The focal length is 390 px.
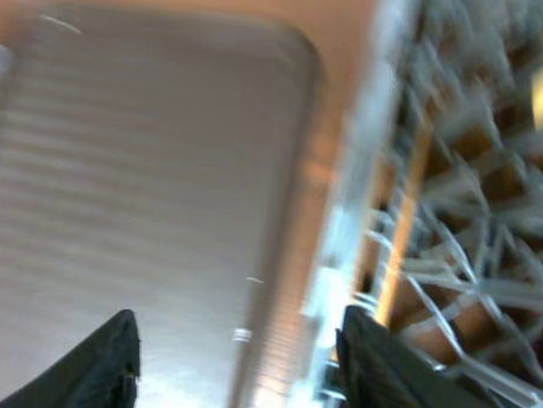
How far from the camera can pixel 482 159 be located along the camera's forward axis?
1.019 ft

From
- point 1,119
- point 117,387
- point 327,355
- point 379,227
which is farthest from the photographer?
point 1,119

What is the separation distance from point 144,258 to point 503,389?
0.279 m

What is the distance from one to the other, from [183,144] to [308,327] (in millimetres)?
182

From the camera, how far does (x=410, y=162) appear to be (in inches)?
12.27

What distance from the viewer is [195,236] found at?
316 mm

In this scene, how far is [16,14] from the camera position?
0.358 m

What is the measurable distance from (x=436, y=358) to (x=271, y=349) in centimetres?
12.1

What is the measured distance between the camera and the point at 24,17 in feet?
1.165

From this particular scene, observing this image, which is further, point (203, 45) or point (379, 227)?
point (203, 45)

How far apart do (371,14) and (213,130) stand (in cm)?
17.0

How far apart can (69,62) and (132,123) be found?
3.65 inches

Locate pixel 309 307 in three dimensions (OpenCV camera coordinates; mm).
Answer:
(29, 80, 305)

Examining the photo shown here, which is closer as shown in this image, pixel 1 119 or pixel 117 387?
pixel 117 387

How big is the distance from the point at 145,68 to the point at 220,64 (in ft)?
0.229

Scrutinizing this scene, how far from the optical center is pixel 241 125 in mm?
328

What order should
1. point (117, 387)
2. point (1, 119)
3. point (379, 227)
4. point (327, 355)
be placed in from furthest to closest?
point (1, 119)
point (379, 227)
point (327, 355)
point (117, 387)

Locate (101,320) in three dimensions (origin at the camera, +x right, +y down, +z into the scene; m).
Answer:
(-0.142, 0.097, 0.309)

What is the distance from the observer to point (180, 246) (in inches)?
12.39

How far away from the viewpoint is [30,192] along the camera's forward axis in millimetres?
328

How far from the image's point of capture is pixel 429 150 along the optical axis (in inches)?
12.40

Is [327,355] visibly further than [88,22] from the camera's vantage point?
No

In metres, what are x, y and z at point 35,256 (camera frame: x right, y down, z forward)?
(-0.208, 0.046, 0.319)
